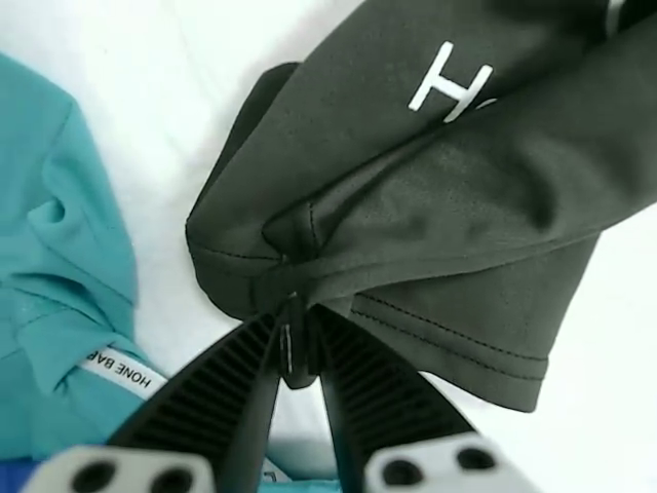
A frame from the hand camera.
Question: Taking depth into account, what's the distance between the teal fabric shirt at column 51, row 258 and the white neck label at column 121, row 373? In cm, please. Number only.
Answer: 4.8

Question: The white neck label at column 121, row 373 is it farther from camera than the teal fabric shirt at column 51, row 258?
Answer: yes

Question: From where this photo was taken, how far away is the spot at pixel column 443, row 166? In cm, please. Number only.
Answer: 12.9

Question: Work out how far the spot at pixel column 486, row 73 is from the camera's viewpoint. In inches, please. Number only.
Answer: 4.9

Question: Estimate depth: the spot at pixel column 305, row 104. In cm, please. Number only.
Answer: 12.6

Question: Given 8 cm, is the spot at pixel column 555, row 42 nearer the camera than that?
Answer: no

